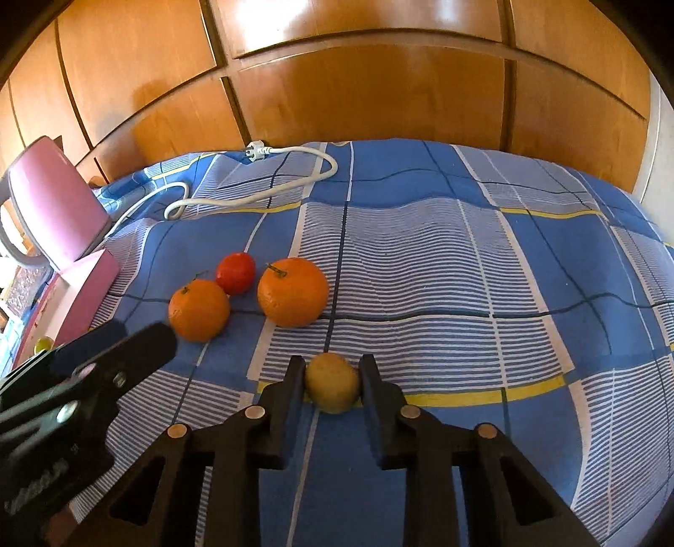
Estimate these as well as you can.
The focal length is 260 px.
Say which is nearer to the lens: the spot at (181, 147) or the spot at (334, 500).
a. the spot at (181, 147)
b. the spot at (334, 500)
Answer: b
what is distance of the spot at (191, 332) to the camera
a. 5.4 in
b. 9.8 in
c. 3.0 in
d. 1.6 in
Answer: a
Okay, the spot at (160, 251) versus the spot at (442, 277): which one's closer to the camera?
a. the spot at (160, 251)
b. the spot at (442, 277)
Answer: b
